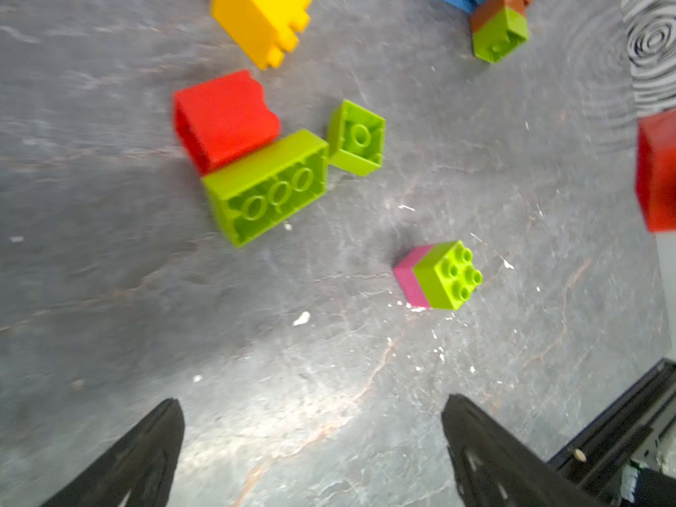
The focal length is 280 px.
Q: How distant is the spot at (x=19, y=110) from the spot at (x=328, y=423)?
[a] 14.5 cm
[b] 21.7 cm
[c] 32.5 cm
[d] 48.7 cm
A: [b] 21.7 cm
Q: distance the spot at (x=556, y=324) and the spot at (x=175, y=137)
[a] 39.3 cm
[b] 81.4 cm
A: [a] 39.3 cm
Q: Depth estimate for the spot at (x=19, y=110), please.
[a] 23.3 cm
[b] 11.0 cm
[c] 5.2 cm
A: [b] 11.0 cm
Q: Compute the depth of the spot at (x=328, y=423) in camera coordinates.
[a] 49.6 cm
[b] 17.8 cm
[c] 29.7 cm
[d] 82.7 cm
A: [b] 17.8 cm
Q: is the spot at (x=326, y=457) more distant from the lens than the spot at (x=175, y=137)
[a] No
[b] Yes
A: [b] Yes
